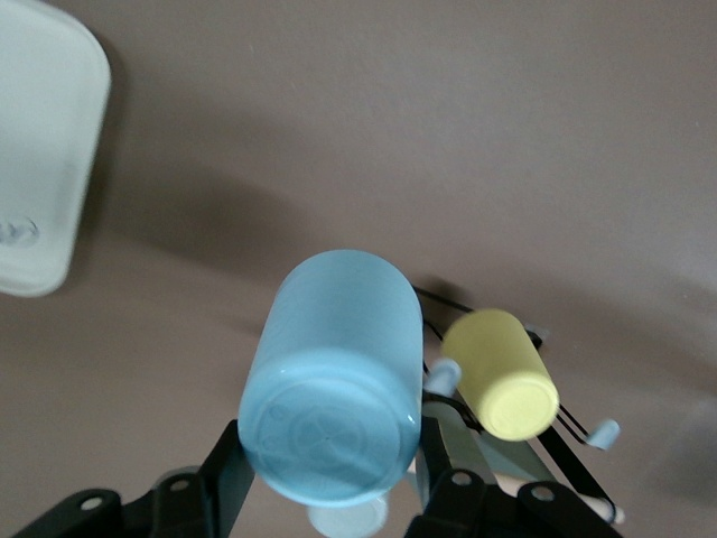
Q1. Estimate how far from the lens the point at (463, 235) is. In centimetres, please. Digits only.
A1. 42.0

Q2. Please tell me the depth of the point at (250, 402) as seen from the camera. In centimetres, please. Digits only.
A2. 13.1

Q3. What's the camera's distance to the point at (285, 421)? In centimetres, please. Digits only.
A3. 13.0

Q4. Give me the depth of the point at (236, 397). In centimetres, please. Digits only.
A4. 44.6

Q5. Nearer to camera: the point at (291, 379), or the point at (167, 392)?
A5. point at (291, 379)

